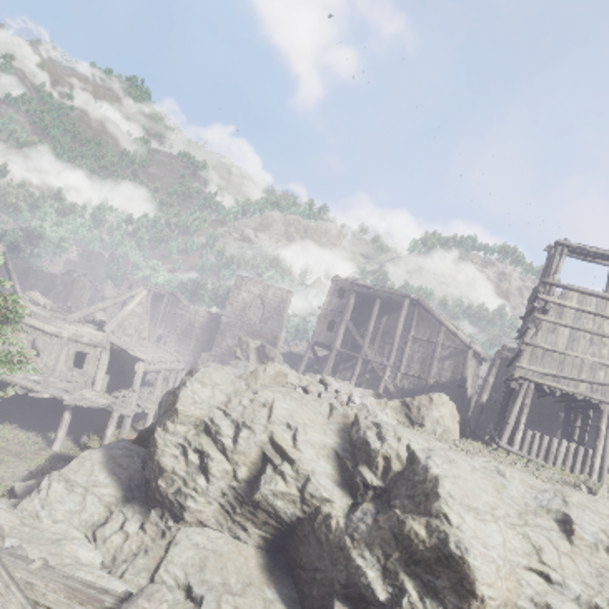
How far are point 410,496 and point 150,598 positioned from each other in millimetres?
7194

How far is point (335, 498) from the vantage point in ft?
42.0

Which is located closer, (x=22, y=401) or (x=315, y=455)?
(x=315, y=455)

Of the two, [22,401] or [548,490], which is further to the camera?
[22,401]

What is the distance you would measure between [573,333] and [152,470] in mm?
15189

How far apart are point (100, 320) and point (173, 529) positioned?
24.7 m

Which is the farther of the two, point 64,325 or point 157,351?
point 157,351

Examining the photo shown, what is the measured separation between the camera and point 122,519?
566 inches

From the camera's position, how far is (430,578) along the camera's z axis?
34.4 feet

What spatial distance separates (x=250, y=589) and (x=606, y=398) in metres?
13.8

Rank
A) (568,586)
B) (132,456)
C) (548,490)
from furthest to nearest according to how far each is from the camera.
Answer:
1. (132,456)
2. (548,490)
3. (568,586)

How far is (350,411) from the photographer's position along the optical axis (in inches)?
599

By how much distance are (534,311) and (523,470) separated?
7018 mm

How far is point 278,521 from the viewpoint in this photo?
13.3 meters

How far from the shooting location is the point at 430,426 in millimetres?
18412

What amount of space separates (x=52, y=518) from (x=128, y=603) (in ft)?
33.5

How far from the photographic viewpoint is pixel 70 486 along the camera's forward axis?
15281 mm

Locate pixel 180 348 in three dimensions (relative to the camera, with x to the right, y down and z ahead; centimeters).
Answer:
(-1290, 478, 5620)

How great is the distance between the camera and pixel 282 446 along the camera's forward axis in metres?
13.7

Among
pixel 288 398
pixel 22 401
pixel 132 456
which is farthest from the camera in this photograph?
pixel 22 401

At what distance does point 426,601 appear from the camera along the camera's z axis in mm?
10272

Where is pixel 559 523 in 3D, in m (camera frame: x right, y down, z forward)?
(5.74, 4.94, 11.87)

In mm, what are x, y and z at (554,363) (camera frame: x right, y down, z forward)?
(9177, 2214, 19273)
